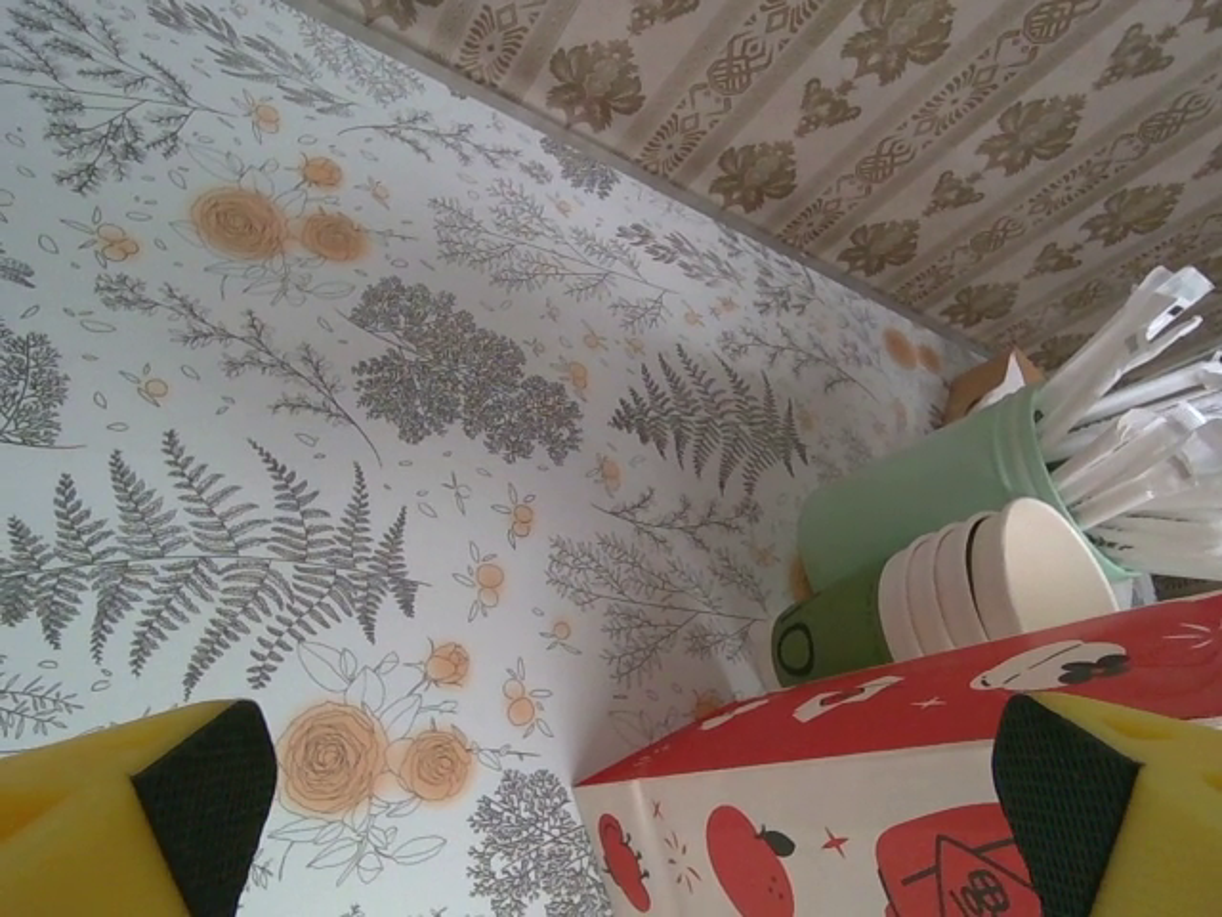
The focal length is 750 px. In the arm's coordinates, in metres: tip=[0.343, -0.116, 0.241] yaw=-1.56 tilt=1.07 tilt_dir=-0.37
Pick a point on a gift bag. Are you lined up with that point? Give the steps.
Gift bag: pixel (833, 793)
Going straight down, the gripper lands at: (274, 821)
Gap right in the picture ≈ 0.116 m
Gap up in the picture ≈ 0.003 m
Picture right, in the arm's axes = (cos(yaw), sin(yaw)) = (cos(-1.56), sin(-1.56)) = (0.011, -1.000)
Picture up, in the arm's axes = (-sin(yaw), cos(yaw)) = (1.000, 0.011)
Move = gap right × picture right + gap up × picture up = 0.116 × (0.011, -1.000) + 0.003 × (1.000, 0.011) = (0.004, -0.116) m
Target = tip + move = (0.343, -0.116) + (0.004, -0.116) = (0.347, -0.232) m
Length of the move = √(0.004² + (-0.116)²) = 0.116 m
Lined up (within 0.02 m)? 0.116 ≥ 0.02, so no
